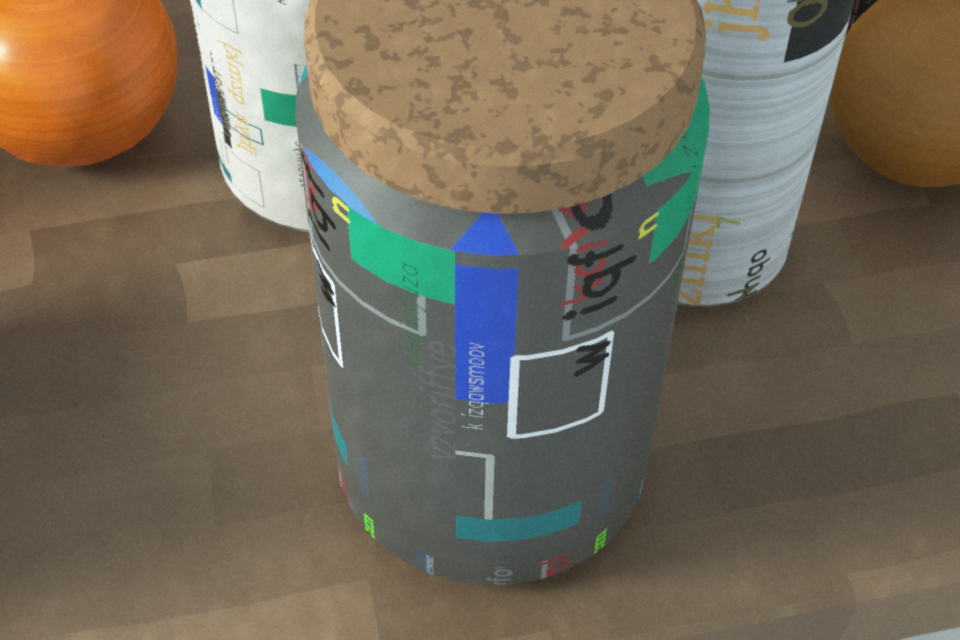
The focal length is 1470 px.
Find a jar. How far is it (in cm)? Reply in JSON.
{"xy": [498, 263], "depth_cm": 24.7}
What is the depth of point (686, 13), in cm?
25.5
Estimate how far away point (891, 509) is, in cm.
35.6
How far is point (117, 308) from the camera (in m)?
0.392
